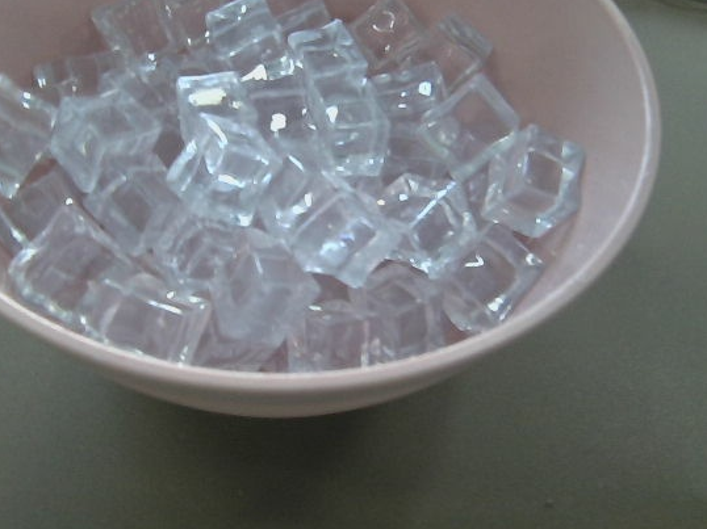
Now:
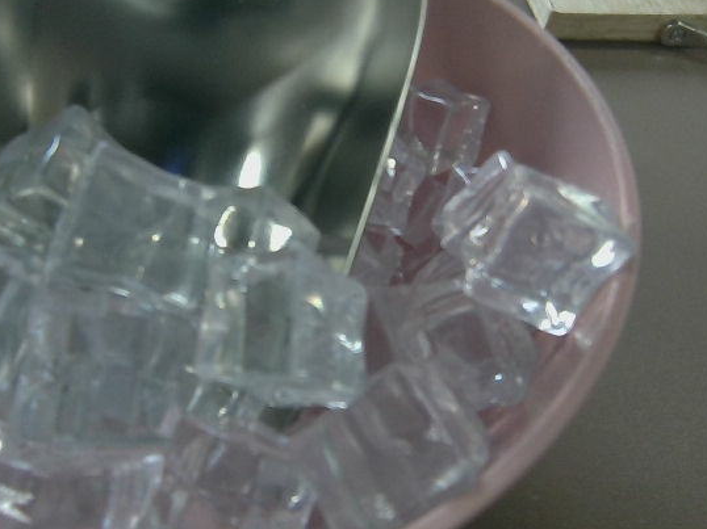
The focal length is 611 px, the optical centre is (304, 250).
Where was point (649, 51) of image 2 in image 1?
out of view
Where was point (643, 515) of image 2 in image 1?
hidden
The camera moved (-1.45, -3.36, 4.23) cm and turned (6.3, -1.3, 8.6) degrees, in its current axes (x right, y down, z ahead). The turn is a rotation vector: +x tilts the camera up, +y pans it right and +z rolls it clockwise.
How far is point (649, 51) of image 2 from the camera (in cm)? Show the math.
Same point in image 1: out of view, so can't triangulate
Estimated depth ≈ 32.6 cm
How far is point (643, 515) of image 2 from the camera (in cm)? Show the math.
Same point in image 1: hidden, so can't triangulate
Estimated depth ≈ 18.1 cm
